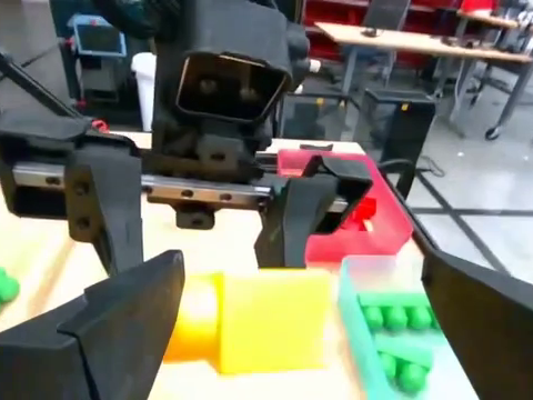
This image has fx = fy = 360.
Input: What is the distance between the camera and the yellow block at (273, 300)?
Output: Around 0.116 metres.
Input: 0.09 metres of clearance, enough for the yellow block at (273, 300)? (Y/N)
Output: Y
